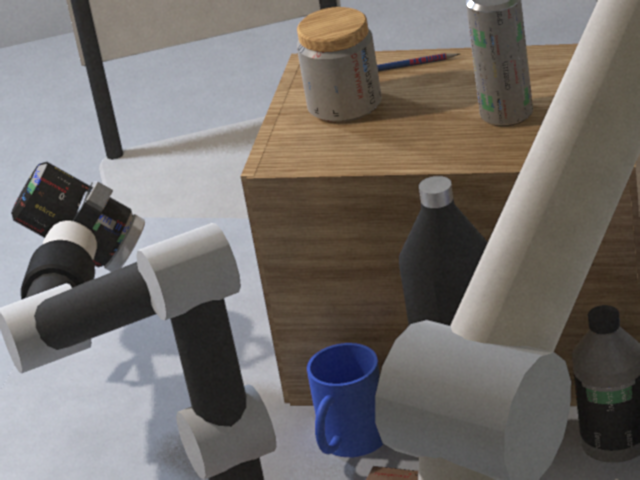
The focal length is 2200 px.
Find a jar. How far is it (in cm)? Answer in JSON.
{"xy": [63, 203], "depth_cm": 231.8}
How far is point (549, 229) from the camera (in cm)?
157.4
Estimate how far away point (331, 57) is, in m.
2.180
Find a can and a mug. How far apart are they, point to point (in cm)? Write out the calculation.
Can: at (500, 61), depth ≈ 212.7 cm
Mug: at (345, 399), depth ≈ 218.4 cm
Difference in the image plane ≈ 36.2 cm
Depth difference = 218.4 - 212.7 = 5.7 cm
Total distance = √(difference in the image plane² + depth difference²) = √(36.2² + 5.7²) = 36.6 cm
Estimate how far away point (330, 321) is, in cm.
223.9
